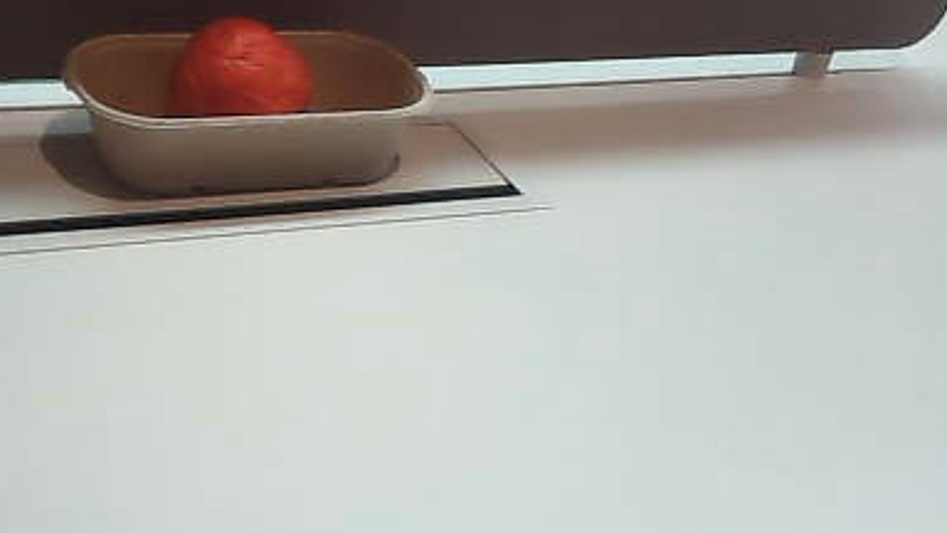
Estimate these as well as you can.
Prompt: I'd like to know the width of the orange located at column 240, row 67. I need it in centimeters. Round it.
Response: 7 centimeters wide.

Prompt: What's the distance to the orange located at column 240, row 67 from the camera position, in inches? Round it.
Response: Somewhere near 22 inches.

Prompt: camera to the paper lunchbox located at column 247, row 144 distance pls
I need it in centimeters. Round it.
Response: I'd estimate 55 centimeters.

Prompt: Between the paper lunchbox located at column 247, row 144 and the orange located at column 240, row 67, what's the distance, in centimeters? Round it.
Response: Just about 4 centimeters.

